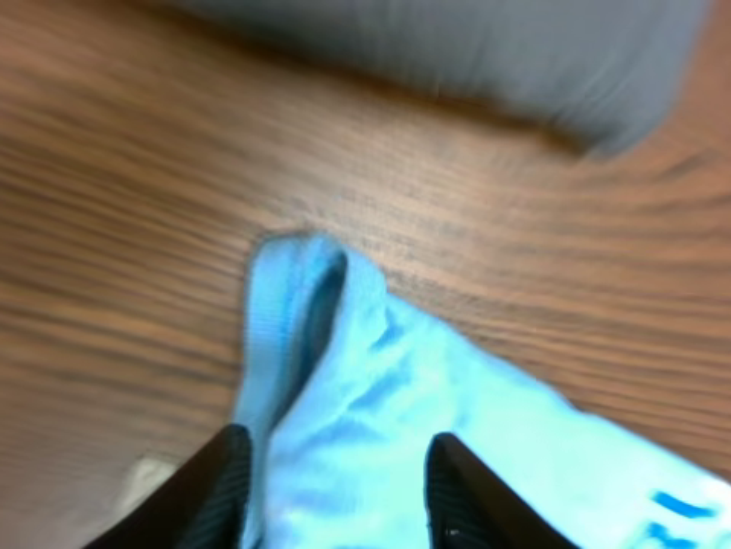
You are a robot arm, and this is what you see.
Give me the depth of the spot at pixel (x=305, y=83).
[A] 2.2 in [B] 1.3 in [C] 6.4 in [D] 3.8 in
C

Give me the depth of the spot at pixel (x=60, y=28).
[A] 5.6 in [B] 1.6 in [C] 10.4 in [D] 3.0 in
A

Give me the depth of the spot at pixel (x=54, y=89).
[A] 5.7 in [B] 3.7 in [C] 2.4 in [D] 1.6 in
A

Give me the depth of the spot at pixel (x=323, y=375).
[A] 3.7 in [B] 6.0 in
B

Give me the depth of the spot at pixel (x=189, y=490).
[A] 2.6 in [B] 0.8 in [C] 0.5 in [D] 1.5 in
A

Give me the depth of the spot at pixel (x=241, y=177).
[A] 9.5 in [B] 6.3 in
B

